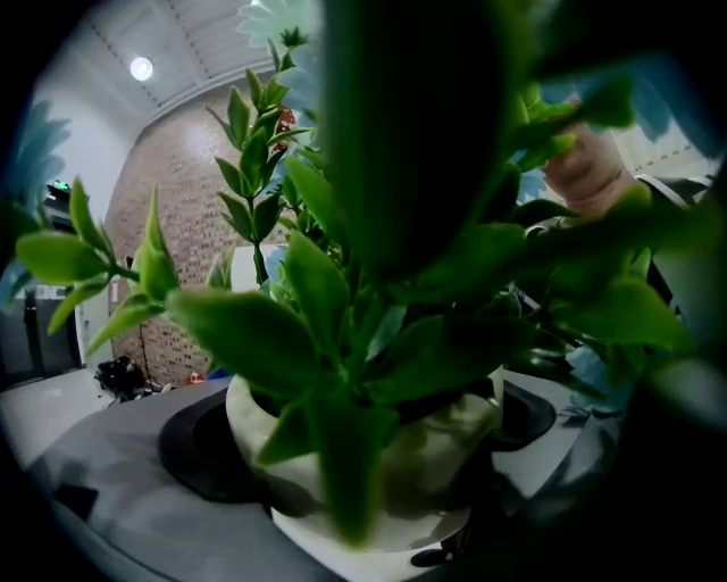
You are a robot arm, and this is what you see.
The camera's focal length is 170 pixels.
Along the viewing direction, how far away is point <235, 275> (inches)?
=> approximately 53.4 in
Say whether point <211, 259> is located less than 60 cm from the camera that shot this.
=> nope
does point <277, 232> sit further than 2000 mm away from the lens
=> nope
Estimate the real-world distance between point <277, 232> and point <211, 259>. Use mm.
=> approximately 790 mm
